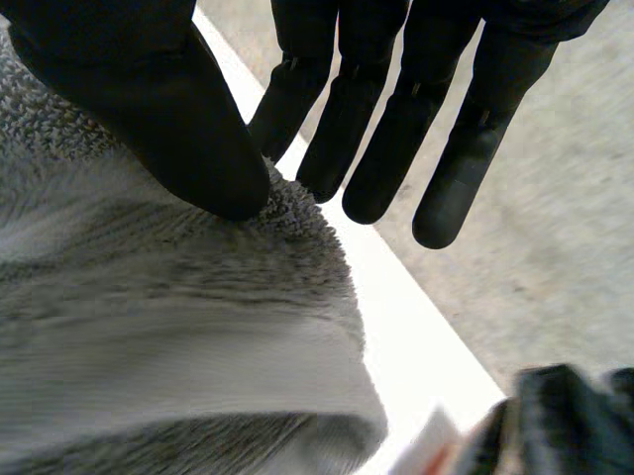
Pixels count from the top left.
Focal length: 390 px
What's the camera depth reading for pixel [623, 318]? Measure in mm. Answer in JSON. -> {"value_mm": 467}
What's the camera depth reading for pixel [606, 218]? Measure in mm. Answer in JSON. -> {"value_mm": 454}
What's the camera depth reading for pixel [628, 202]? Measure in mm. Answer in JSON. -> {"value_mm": 441}
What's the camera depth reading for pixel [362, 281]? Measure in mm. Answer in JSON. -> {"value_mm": 469}
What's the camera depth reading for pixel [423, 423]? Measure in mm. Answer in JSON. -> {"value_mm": 363}
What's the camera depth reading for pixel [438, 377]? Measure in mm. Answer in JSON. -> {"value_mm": 440}
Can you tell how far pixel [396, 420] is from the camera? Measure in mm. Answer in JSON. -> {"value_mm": 339}
